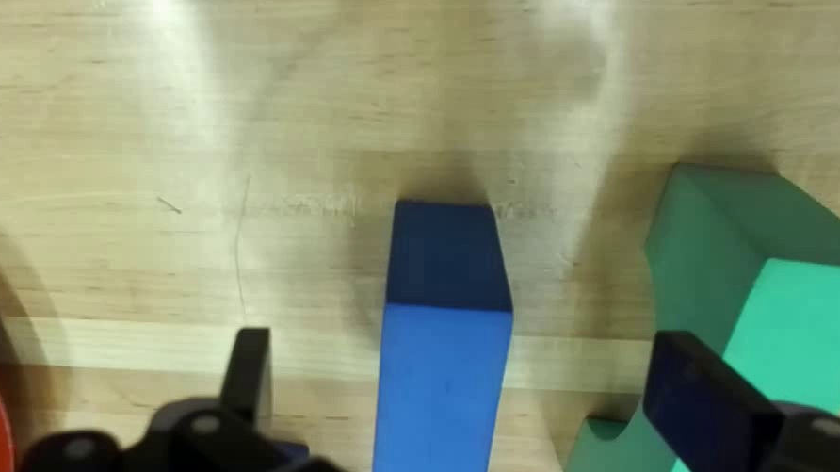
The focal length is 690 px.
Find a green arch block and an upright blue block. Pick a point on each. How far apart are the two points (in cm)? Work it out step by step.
Green arch block: pixel (822, 333), depth: about 17.7 cm
Upright blue block: pixel (441, 399), depth: about 19.3 cm
Offset across the image: about 9.7 cm
Depth offset = 19.3 - 17.7 = 1.6 cm
Distance = sqrt(offset across the image^2 + depth offset^2) = sqrt(9.7^2 + 1.6^2) = 9.8 cm
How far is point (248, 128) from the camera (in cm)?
25.1
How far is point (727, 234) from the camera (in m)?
0.194
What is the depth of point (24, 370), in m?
0.321
